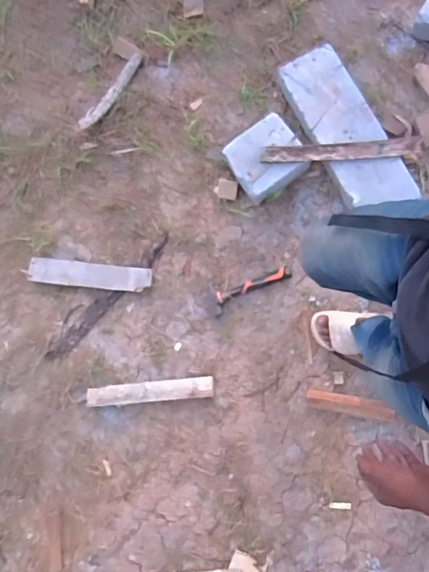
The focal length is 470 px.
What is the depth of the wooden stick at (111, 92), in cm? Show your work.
Endpoints: (143, 55), (81, 132)
Real size: about 34.4 cm
Size in the image = sqrt((143 - 81)^2 + (132 - 55)^2) = 99 px
Distance = focal length * real size / size in the image = 470 * 34.4 / 99 = 163.3 cm
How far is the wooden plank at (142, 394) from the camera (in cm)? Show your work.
Endpoints: (85, 398), (214, 387)
Real size: about 38.8 cm
Size in the image = sqrt((214 - 85)^2 + (398 - 387)^2) = 129 px
Distance = focal length * real size / size in the image = 470 * 38.8 / 129 = 141.4 cm
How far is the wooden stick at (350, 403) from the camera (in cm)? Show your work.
Endpoints: (305, 396), (395, 415)
Real size: about 27.5 cm
Size in the image = sqrt((395 - 305)^2 + (415 - 396)^2) = 92 px
Distance = focal length * real size / size in the image = 470 * 27.5 / 92 = 140.5 cm
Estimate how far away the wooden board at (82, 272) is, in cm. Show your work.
Endpoints: (28, 269), (152, 282)
Real size: about 40.6 cm
Size in the image = sqrt((152 - 28)^2 + (282 - 269)^2) = 125 px
Distance = focal length * real size / size in the image = 470 * 40.6 / 125 = 152.7 cm
